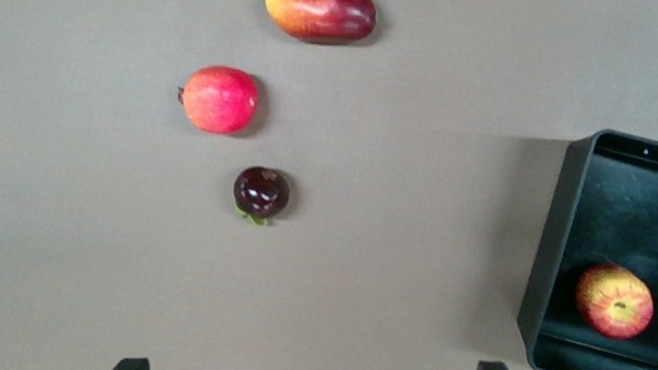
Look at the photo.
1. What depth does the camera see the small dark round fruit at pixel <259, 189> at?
59.7 cm.
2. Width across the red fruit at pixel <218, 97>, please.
8.2 cm.
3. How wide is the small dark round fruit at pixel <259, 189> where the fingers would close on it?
6.1 cm.
